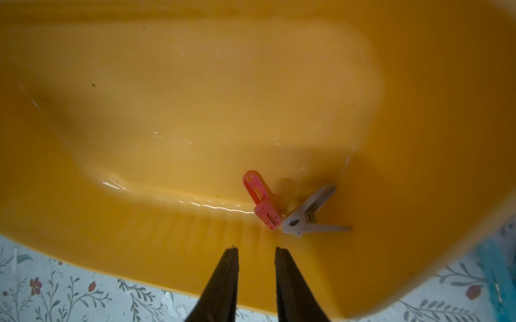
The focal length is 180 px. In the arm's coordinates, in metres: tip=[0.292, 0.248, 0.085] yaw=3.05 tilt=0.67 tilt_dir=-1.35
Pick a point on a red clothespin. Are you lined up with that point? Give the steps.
Red clothespin: pixel (261, 200)
Where the gripper would land if it went straight down: (273, 234)
Error right in the picture ≈ -0.008 m
Error up in the picture ≈ 0.026 m
Picture right, in the arm's axes = (cos(yaw), sin(yaw)) = (cos(3.05), sin(3.05)) = (-0.996, 0.091)
Picture up, in the arm's axes = (-sin(yaw), cos(yaw)) = (-0.091, -0.996)
Move = error right × picture right + error up × picture up = -0.008 × (-0.996, 0.091) + 0.026 × (-0.091, -0.996) = (0.006, -0.027) m
Target = tip + move = (0.292, 0.248) + (0.006, -0.027) = (0.298, 0.221) m
Distance to move = √(0.006² + (-0.027)²) = 0.028 m
Lined up (within 0.02 m)? 0.028 ≥ 0.02, so no
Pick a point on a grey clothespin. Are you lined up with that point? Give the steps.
Grey clothespin: pixel (309, 214)
Where the gripper would land if it went straight down: (273, 234)
Error right in the picture ≈ 0.029 m
Error up in the picture ≈ 0.018 m
Picture right, in the arm's axes = (cos(yaw), sin(yaw)) = (cos(3.05), sin(3.05)) = (-0.996, 0.091)
Picture up, in the arm's axes = (-sin(yaw), cos(yaw)) = (-0.091, -0.996)
Move = error right × picture right + error up × picture up = 0.029 × (-0.996, 0.091) + 0.018 × (-0.091, -0.996) = (-0.031, -0.015) m
Target = tip + move = (0.292, 0.248) + (-0.031, -0.015) = (0.261, 0.233) m
Distance to move = √((-0.031)² + (-0.015)²) = 0.034 m
Lined up (within 0.02 m)? 0.034 ≥ 0.02, so no
